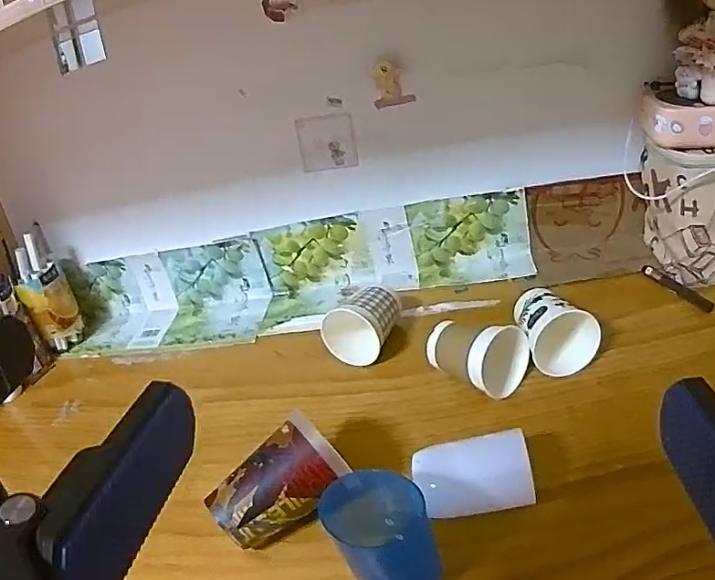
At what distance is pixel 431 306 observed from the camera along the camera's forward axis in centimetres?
68.9

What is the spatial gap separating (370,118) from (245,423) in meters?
0.38

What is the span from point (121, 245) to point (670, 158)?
73.8 centimetres

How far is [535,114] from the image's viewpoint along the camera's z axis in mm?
631

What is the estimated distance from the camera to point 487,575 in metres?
0.37

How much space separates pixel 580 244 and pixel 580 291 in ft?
0.34

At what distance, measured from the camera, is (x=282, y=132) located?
675 millimetres

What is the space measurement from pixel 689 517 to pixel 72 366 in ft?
2.56

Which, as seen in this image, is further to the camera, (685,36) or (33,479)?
(33,479)

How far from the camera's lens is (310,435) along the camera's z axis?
1.423 ft

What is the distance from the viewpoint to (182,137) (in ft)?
2.26

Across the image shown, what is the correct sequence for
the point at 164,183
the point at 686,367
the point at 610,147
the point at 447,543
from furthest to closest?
the point at 164,183
the point at 610,147
the point at 686,367
the point at 447,543

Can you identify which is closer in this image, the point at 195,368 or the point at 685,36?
the point at 685,36

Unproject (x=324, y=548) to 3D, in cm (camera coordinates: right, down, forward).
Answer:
(-3.2, 21.2, 42.8)

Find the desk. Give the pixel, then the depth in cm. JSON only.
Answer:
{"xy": [604, 564], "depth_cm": 34.8}

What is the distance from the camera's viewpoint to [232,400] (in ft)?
2.03

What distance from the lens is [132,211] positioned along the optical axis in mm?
753

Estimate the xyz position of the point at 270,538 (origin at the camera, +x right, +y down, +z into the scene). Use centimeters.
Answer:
(-7.8, 21.2, 44.6)
